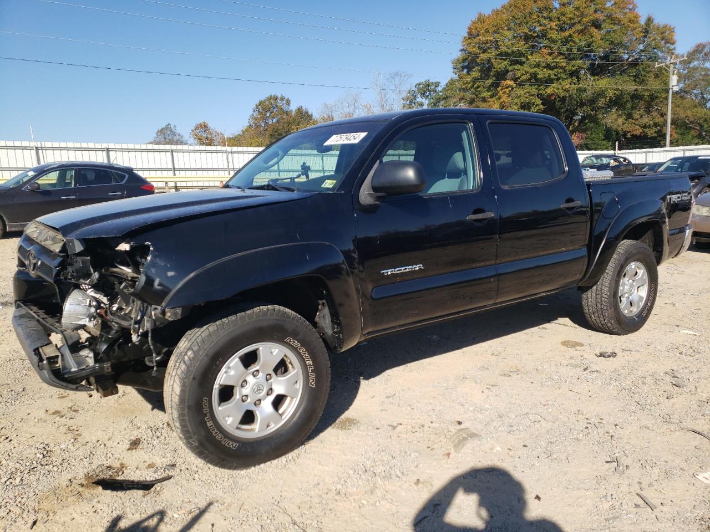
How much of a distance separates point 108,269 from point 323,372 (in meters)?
1.28

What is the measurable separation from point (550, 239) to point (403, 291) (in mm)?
1479

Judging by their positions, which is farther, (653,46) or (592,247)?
(653,46)

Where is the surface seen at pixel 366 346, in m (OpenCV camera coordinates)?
(0.10, 0.73, 4.65)

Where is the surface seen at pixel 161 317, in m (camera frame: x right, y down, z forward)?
(-0.93, 0.25, 2.44)

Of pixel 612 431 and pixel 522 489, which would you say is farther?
pixel 612 431

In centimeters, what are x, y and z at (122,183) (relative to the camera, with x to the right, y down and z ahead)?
(-504, -179, 1105)

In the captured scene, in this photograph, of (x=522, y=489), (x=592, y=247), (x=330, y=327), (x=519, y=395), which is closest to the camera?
(x=522, y=489)

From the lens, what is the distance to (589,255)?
433cm

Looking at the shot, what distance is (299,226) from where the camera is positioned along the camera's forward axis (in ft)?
9.28

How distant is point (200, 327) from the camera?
2.58 m

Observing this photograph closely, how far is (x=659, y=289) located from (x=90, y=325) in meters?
6.58

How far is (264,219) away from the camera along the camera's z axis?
2744 mm

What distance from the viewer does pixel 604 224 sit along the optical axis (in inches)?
170

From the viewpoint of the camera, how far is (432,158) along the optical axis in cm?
358

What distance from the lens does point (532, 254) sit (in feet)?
12.8

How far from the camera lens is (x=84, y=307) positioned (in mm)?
2760

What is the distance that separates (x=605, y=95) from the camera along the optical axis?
37438mm

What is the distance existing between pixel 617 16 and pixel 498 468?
4474 centimetres

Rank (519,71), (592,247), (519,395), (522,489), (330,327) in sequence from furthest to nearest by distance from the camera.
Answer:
(519,71) > (592,247) > (519,395) > (330,327) > (522,489)

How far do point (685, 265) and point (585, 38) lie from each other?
35.3 metres

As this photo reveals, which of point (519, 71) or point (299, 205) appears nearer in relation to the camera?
point (299, 205)

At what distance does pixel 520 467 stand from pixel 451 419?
60cm
